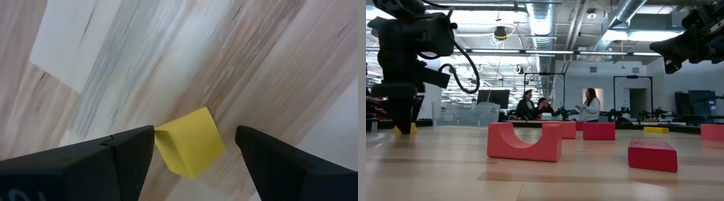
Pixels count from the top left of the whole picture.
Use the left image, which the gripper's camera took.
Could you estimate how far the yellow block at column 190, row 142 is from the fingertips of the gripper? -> 0.7 centimeters
